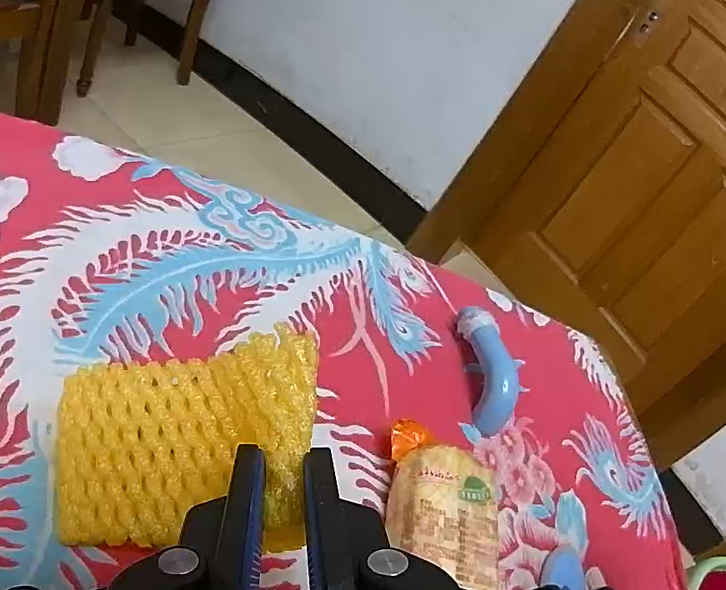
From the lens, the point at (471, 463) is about 18.8 cm away.
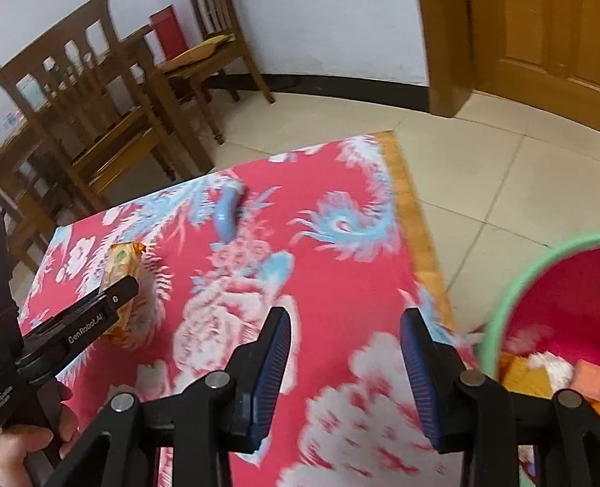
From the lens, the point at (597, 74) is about 73.3 cm away.
